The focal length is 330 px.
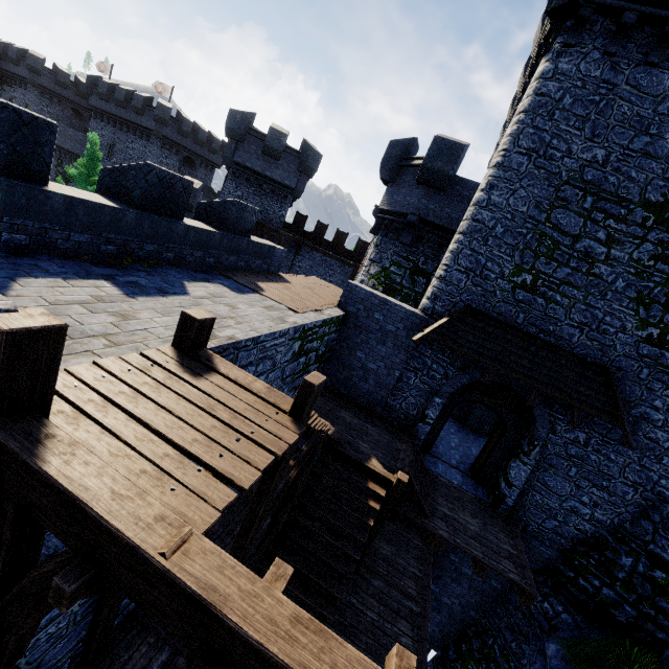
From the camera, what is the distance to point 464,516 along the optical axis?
989cm

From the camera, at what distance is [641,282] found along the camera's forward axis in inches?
360

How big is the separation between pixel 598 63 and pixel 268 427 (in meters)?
12.4

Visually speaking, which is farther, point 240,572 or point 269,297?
point 269,297

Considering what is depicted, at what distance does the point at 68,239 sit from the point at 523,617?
15730 millimetres

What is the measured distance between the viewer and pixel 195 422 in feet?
9.82

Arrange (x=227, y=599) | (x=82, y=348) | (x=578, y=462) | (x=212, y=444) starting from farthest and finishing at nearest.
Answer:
(x=578, y=462), (x=82, y=348), (x=212, y=444), (x=227, y=599)

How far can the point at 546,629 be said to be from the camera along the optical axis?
390 inches

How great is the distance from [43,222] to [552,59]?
1275cm

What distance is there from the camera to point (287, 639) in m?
1.52

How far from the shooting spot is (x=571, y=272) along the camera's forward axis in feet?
31.6

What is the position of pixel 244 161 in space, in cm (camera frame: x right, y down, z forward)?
(-660, -1263, 2442)

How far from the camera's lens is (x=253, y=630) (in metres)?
1.50

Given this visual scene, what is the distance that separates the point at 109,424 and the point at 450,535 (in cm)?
918

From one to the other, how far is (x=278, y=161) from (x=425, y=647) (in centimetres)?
2715

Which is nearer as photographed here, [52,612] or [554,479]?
[52,612]

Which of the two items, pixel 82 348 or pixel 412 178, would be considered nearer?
pixel 82 348

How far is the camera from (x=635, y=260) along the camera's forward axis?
9133 mm

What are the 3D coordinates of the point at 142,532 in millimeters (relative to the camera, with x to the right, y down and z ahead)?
(-971, 1003, 1693)

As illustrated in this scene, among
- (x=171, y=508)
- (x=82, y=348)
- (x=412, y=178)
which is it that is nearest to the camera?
(x=171, y=508)

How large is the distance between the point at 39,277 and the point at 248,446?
167 inches

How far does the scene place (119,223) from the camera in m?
6.51

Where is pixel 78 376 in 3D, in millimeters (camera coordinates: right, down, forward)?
(-2235, 370, 2926)
